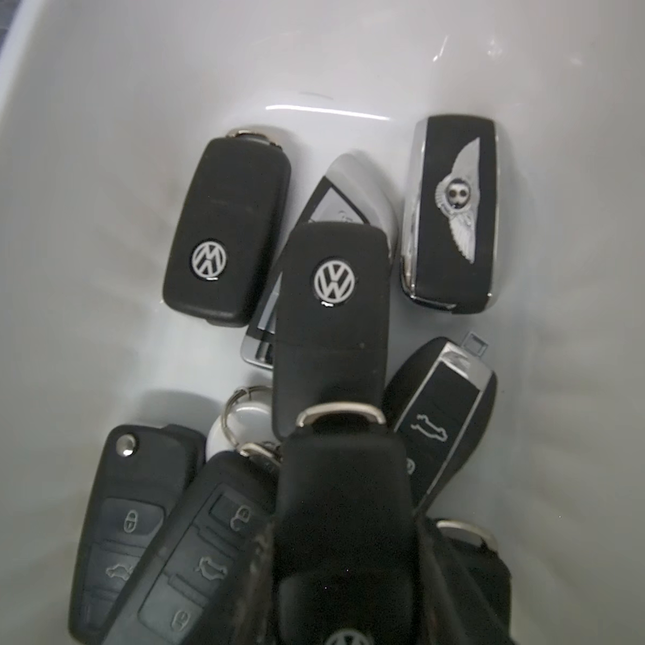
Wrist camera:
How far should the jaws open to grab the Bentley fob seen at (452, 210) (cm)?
3 centimeters.
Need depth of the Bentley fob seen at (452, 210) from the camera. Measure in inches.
5 inches.
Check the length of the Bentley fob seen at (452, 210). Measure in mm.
64 millimeters.
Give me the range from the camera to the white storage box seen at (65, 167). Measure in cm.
9 centimeters.
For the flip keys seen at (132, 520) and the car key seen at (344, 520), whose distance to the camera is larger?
The flip keys.
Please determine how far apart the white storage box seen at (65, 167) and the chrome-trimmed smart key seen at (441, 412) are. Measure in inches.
5 inches.
